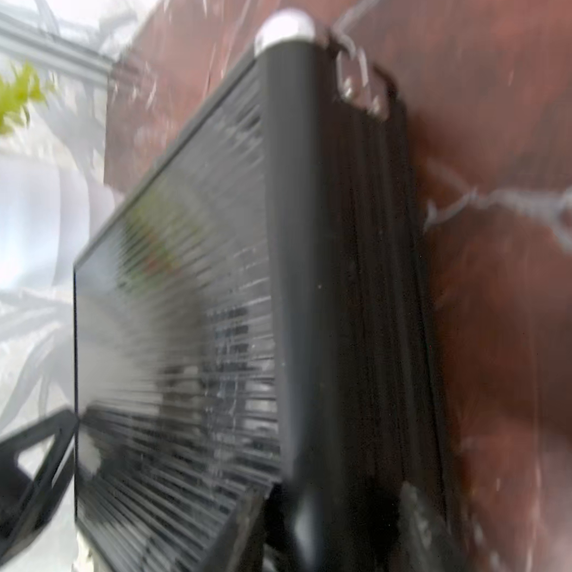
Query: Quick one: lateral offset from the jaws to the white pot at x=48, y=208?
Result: Roughly 25.9 cm left.
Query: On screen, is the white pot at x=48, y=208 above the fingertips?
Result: Yes.
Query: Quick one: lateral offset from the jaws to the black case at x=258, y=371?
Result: Roughly 2.0 cm left.
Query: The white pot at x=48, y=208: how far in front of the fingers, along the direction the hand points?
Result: 26.8 cm ahead.
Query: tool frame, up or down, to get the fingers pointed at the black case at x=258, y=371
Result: The gripper should go up.
